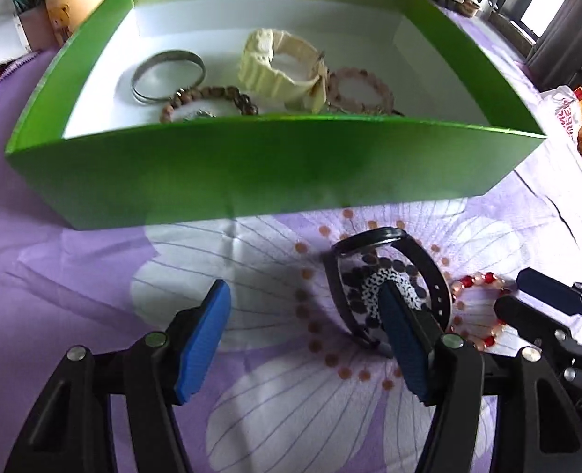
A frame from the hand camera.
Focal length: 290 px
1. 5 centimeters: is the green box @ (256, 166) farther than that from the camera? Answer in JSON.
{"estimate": true}
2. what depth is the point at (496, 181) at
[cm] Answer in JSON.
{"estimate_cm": 16.0}
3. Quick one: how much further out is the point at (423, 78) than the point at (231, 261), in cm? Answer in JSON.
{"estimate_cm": 7.8}
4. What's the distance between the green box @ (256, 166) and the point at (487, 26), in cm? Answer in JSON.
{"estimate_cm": 288.6}
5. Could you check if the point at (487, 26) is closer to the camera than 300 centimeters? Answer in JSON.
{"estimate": true}
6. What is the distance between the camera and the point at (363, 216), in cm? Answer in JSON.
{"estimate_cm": 16.1}
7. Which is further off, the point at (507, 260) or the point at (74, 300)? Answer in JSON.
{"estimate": "point at (507, 260)"}
